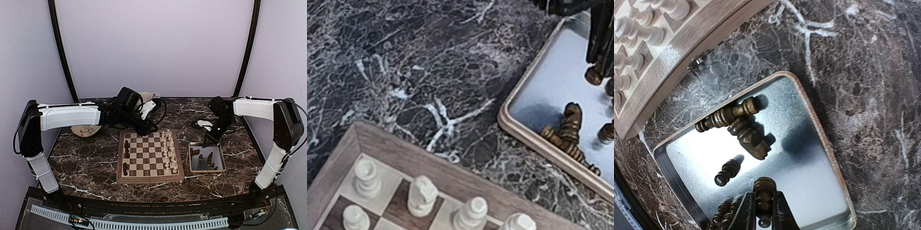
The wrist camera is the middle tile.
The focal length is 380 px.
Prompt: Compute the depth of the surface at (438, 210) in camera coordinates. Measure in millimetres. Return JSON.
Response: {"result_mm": 235}

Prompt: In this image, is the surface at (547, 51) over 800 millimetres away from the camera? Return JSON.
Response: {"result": false}

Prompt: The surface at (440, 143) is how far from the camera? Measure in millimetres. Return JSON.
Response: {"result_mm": 287}

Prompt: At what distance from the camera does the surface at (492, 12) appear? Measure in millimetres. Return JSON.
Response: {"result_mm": 369}

